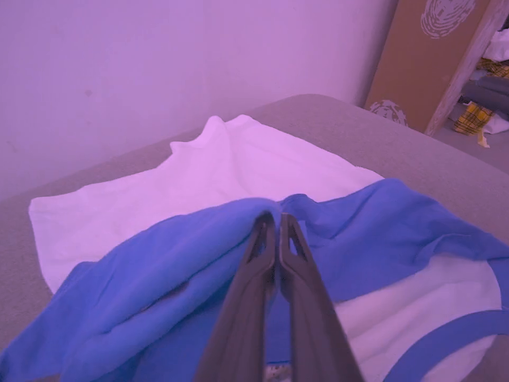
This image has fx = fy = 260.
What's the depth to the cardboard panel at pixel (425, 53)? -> 0.781 metres
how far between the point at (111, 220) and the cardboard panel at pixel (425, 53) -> 0.999 metres
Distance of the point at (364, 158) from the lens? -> 0.355 metres
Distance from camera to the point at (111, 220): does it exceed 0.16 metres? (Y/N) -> Y
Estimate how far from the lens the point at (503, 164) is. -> 1.011 metres
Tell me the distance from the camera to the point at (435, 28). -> 0.732 metres
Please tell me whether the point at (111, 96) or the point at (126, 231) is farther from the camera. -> The point at (111, 96)
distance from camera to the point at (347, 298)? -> 0.197 metres
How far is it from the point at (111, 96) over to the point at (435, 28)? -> 0.925 metres
